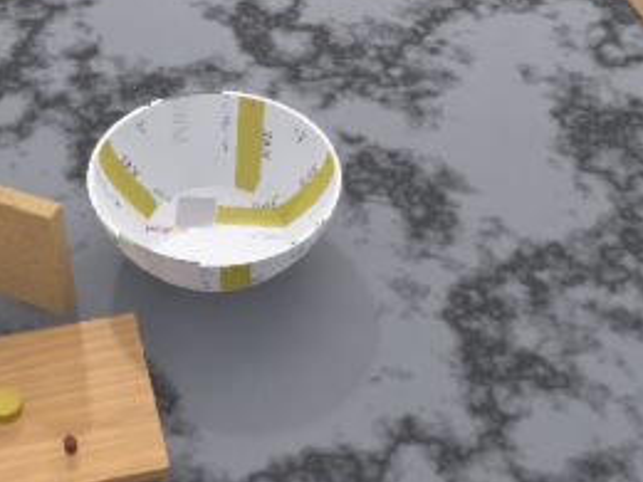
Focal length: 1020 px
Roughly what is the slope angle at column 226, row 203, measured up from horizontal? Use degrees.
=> 0
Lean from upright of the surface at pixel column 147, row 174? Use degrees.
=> 34
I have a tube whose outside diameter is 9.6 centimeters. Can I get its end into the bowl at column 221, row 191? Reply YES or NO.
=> YES
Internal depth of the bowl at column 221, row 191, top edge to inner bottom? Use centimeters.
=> 5.7
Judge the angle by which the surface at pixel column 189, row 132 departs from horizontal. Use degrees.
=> 64
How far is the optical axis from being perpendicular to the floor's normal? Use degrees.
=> 47
